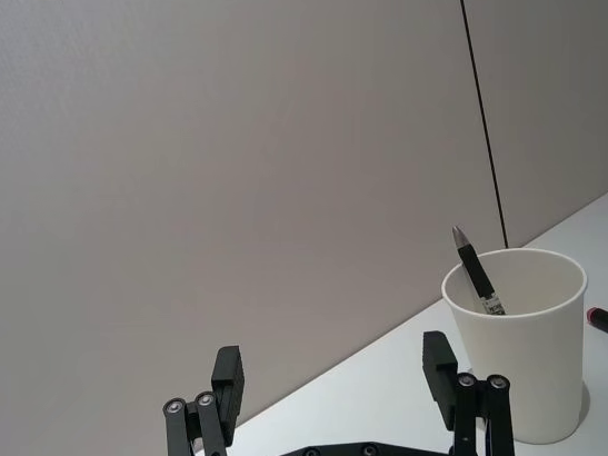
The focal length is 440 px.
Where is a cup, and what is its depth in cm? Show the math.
Location: (531, 345)
Endpoints: (464, 343), (581, 347)
Span in the image = sqrt((581 - 464)^2 + (347 - 343)^2) = 117 px
Real span: about 7.2 cm
Distance = focal length * real span / span in the image = 440 * 7.2 / 117 = 27.1 cm
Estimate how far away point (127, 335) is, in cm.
34.4
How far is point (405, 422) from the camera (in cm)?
35.2
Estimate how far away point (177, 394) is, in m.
0.369
